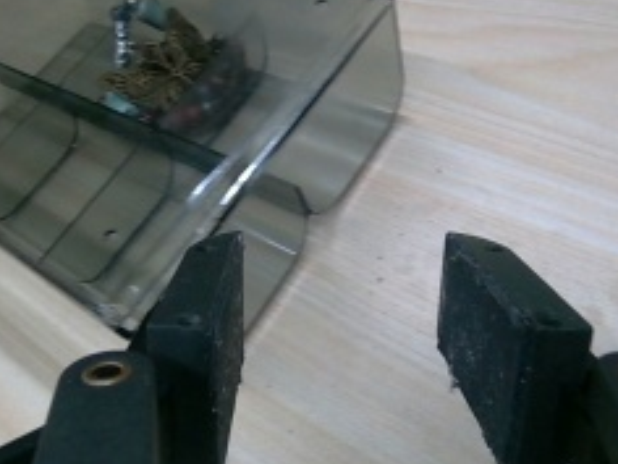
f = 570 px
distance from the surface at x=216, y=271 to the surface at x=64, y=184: 16.7 centimeters.
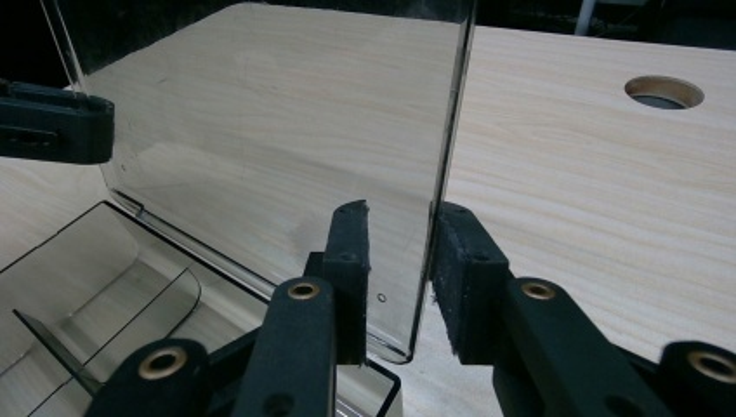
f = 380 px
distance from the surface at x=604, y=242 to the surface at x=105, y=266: 27.2 centimeters.
